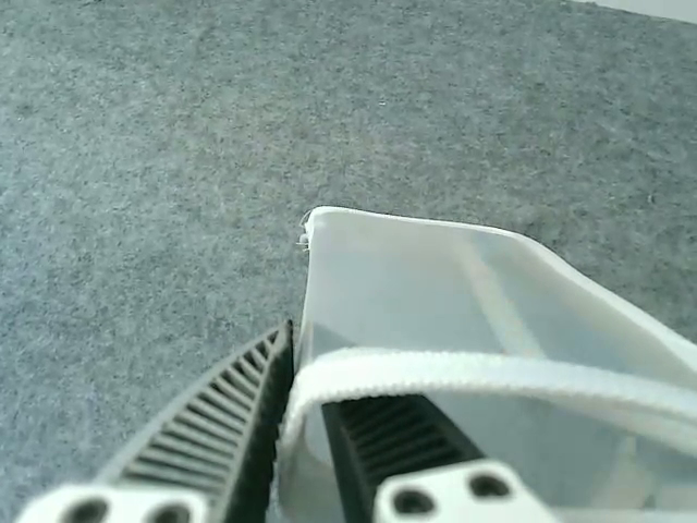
Out of the point at x=474, y=429 and the point at x=240, y=98, closest to the camera is the point at x=474, y=429.
Measured from the camera, the farther of the pouch seen at x=457, y=294 and the point at x=191, y=241 is the point at x=191, y=241.
The point at x=123, y=36 is more remote from the camera than the point at x=268, y=231 by 3.6 inches.
